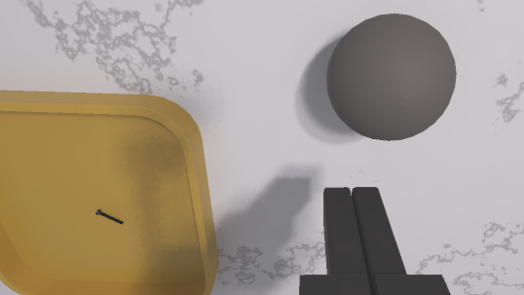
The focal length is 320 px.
Prompt: Determine the axial distance between the fingertips and the bolt at pixel <108, 216>. (Unit: mm) Roughly is fine.
Response: 71 millimeters

Prompt: The tray at pixel <107, 176>, left or right of the fingertips, and how much, in mm? Roughly is fine.
Response: 174 millimeters left

Prompt: Which is the shorter reach from the fingertips, the ball at pixel <391, 77> or pixel <200, 232>?
Response: the ball at pixel <391, 77>

Prompt: Sideways adjustment for the bolt at pixel <108, 216>, in mm? Roughly is fine.
Response: 182 millimeters left

Prompt: How big is the gap between the gripper tips and pixel <29, 46>, in mm? Roughly is fine.
Response: 221 millimeters

Prompt: Tell me the gap between the fingertips and pixel <187, 101>. (Unit: mm) Roughly is fine.
Response: 130 millimeters

Prompt: Using the camera on the wrist, should the hand be nudged up or down to point right at the bolt at pixel <108, 216>?
Response: down

Prompt: If the hand keeps moving straight where it points, how far until the fingertips are level with the tray at pixel <107, 176>, in mm? Roughly is fine.
Response: 73 millimeters

